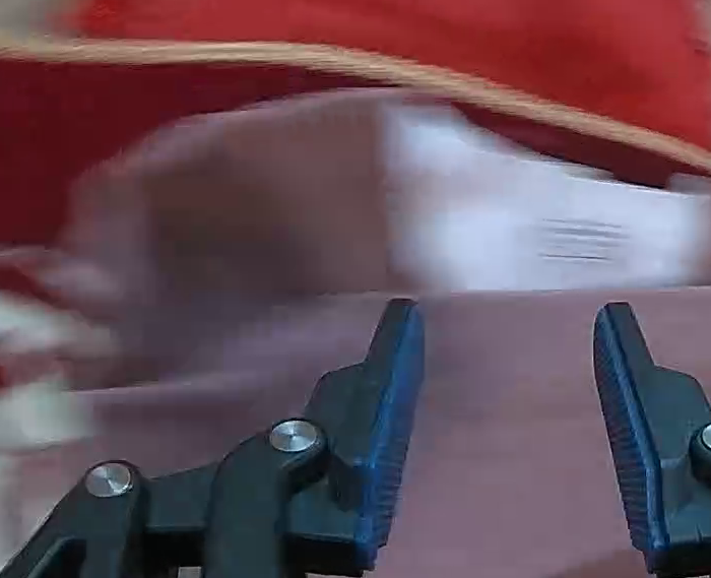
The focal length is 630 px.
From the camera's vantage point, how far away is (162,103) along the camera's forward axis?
24.4cm

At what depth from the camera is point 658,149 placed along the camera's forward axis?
284 millimetres

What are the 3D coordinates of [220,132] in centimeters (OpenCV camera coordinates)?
(-5.1, -5.5, 22.2)

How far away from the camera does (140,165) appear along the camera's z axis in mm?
231

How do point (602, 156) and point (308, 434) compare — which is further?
point (602, 156)

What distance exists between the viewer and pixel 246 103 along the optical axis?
0.242 m

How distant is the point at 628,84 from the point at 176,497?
11.20 inches

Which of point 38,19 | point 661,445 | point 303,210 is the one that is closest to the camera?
point 661,445

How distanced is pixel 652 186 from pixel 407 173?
132 mm

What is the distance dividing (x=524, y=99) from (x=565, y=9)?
0.049 m

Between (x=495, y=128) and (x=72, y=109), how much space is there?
185 mm

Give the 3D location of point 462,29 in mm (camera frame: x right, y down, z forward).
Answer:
(44, -112, 252)

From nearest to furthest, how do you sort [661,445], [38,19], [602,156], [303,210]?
[661,445] < [303,210] < [602,156] < [38,19]

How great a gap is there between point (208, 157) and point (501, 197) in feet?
0.385

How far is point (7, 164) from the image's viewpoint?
24.7 centimetres

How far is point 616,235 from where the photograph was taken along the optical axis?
0.264 metres

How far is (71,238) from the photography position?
0.237 meters

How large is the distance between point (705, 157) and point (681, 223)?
5.9cm

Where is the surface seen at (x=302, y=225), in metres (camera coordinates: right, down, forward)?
(-0.020, -0.023, 0.234)

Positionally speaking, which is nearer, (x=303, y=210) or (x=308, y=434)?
(x=308, y=434)

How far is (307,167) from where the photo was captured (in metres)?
0.230

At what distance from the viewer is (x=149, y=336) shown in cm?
23.6

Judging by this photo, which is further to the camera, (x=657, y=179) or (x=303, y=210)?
(x=657, y=179)
